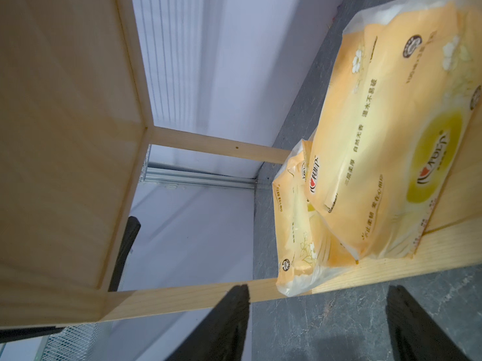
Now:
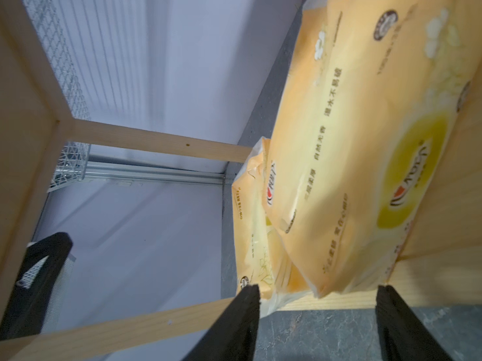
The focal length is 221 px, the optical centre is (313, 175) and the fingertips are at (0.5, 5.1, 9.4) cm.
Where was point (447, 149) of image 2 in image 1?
[463, 140]
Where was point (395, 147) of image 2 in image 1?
[420, 136]
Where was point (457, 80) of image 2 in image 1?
[468, 85]
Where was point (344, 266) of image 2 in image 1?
[380, 230]
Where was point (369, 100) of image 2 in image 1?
[402, 99]
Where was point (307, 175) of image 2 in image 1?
[347, 164]
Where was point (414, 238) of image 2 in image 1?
[437, 214]
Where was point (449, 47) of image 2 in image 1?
[461, 61]
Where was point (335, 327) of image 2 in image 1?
[367, 306]
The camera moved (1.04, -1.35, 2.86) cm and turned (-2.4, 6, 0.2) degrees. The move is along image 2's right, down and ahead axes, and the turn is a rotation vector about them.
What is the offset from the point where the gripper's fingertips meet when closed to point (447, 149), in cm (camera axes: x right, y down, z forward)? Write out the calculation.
In image 1: (463, 140)
Lens distortion: small
Without the rotation = (463, 140) rotated by (2.4, -6, -0.2) degrees = (432, 132)
Shift in y = 132 - 149 = -17 px
Pixels from centre = 132 - 175 = -43 px
Depth = (focal length * move down - pixels from centre * move ahead) / shift = (221 * (-1.35) - (-43) * 2.86) / (-17) = (-298.35 - (-122.98)) / (-17) = -175.37 / (-17) = 10.3 cm
Right of the camera = (x - centre x) * depth / focal length = (447 - 313) * 10.3 / 221 = 6.2 cm
Down from the camera = (y - centre y) * depth / focal length = (149 - 175) * 10.3 / 221 = -1.2 cm
From the fingertips = (right, down, depth) - fingertips = (6.2, -1.2, 10.3) - (0.5, 5.1, 9.4) = (5.7, -6.3, 0.9) cm
Between the fingers? no
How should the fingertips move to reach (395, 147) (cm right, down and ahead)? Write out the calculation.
In image 1: (420, 136)
Lens distortion: small
Without the rotation = (420, 136) rotated by (2.4, -6, -0.2) degrees = (393, 128)
Shift in y = 128 - 147 = -19 px
Pixels from centre = 128 - 175 = -47 px
Depth = (focal length * move down - pixels from centre * move ahead) / shift = (221 * (-1.35) - (-47) * 2.86) / (-19) = (-298.35 - (-134.42)) / (-19) = -163.93 / (-19) = 8.6 cm
Right of the camera = (x - centre x) * depth / focal length = (395 - 313) * 8.6 / 221 = 3.2 cm
Down from the camera = (y - centre y) * depth / focal length = (147 - 175) * 8.6 / 221 = -1.1 cm
From the fingertips = (right, down, depth) - fingertips = (3.2, -1.1, 8.6) - (0.5, 5.1, 9.4) = (2.7, -6.2, -0.8) cm
Between the fingers? no
